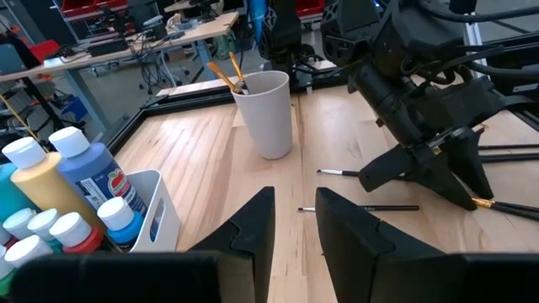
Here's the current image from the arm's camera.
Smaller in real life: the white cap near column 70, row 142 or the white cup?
white cap

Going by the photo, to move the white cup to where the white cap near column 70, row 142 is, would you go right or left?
left

